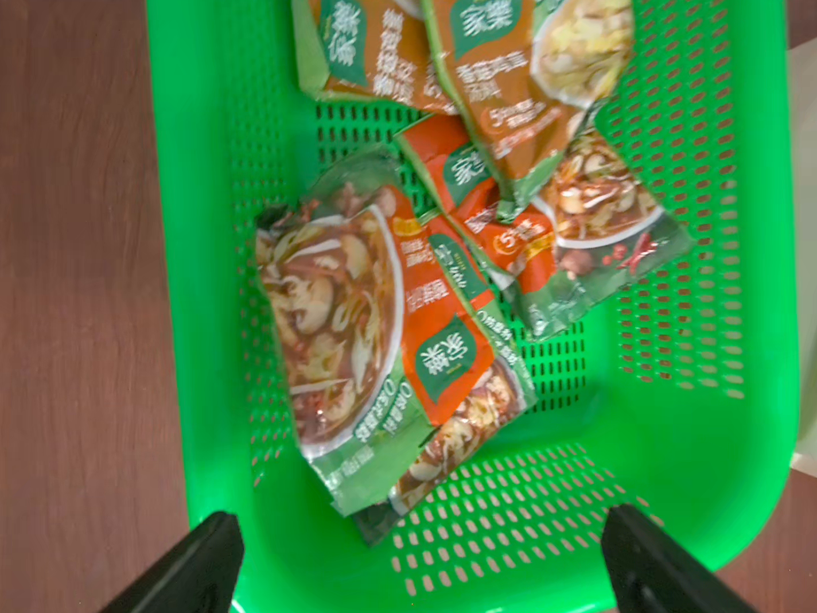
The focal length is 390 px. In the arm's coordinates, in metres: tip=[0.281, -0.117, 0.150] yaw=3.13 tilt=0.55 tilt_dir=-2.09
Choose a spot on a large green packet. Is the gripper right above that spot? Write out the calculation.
Large green packet: at (528, 12)
Spot straight below the gripper: (383, 432)
Gap right in the picture: about 0.084 m
Gap up in the picture: about 0.194 m
Picture right, in the arm's axes = (cos(yaw), sin(yaw)) = (cos(3.13), sin(3.13)) = (-1.000, 0.012)
Picture up, in the arm's axes = (-sin(yaw), cos(yaw)) = (-0.012, -1.000)
Move = gap right * picture right + gap up * picture up = 0.084 * (-1.000, 0.012) + 0.194 * (-0.012, -1.000) = (-0.086, -0.193) m
Goal = tip + move = (0.281, -0.117) + (-0.086, -0.193) = (0.195, -0.310) m
Length of the move = sqrt((-0.086)^2 + (-0.193)^2) = 0.211 m
Lined up (within 0.02 m)? 0.211 >= 0.02, so no
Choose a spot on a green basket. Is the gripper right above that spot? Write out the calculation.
Green basket: at (661, 423)
Spot straight below the gripper: (383, 432)
Gap right in the picture: about 0.169 m
Gap up in the picture: about -0.019 m (measured in the arm's xy plane; from this camera angle, the point appears above the landing spot)
Picture right, in the arm's axes = (cos(yaw), sin(yaw)) = (cos(3.13), sin(3.13)) = (-1.000, 0.012)
Picture up, in the arm's axes = (-sin(yaw), cos(yaw)) = (-0.012, -1.000)
Move = gap right * picture right + gap up * picture up = 0.169 * (-1.000, 0.012) + (-0.019) * (-0.012, -1.000) = (-0.169, 0.021) m
Goal = tip + move = (0.281, -0.117) + (-0.169, 0.021) = (0.112, -0.096) m
Length of the move = sqrt((-0.169)^2 + 0.021^2) = 0.170 m
Lined up (within 0.02 m)? 0.170 >= 0.02, so no
